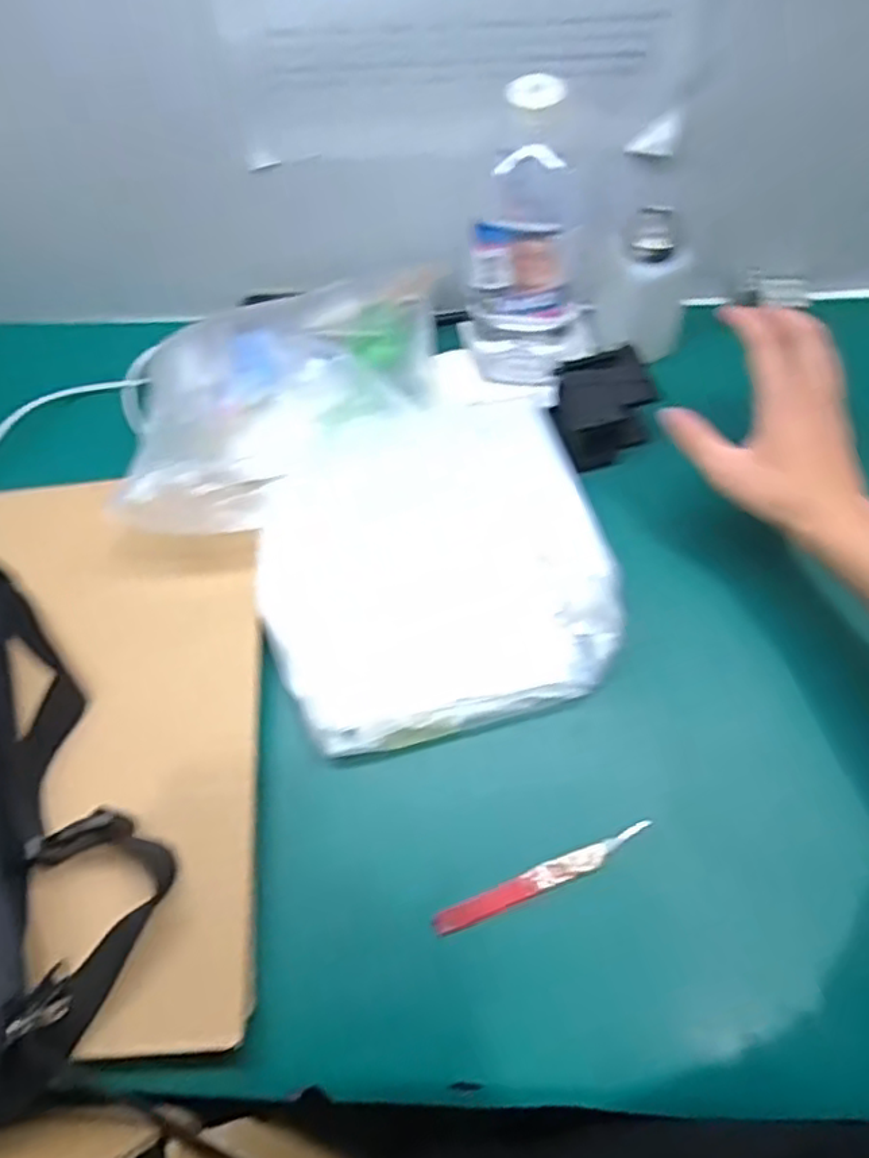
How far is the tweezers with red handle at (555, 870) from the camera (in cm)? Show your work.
Edge pixels: (432, 924), (649, 826)
Actual span ≈ 14.9 cm
Span in the image = √((649 − 432)² + (924 − 826)²) = 238 px
Focal length ≈ 770 px
Depth = focal length × actual span / span in the image = 770 × 14.9 / 238 = 48.2 cm
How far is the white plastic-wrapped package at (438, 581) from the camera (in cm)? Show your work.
Edge pixels: (260, 619), (597, 521)
Actual span ≈ 25.7 cm
Span in the image = √((597 − 260)² + (619 − 521)²) = 351 px
Depth = focal length × actual span / span in the image = 770 × 25.7 / 351 = 56.4 cm
